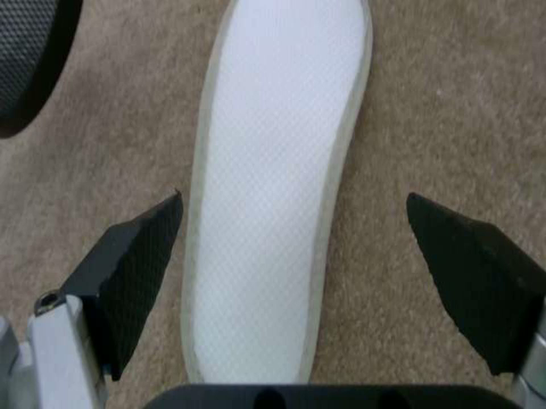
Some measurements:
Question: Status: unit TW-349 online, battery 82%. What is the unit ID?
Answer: TW-349

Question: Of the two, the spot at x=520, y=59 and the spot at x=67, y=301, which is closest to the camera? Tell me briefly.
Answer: That's the spot at x=67, y=301.

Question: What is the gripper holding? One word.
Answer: Nothing

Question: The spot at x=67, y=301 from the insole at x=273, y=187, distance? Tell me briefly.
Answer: Roughly 4.4 in.

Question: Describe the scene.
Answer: A white insole with a pale border lies on a brown carpet-like surface. Two dark gripper fingers are open on either side of it. Part of a dark mesh object shows in the upper left corner.

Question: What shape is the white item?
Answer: It is long and narrow with a rounded outline, like the sole of a foot.

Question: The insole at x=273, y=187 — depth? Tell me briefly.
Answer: That's 6.5 in.

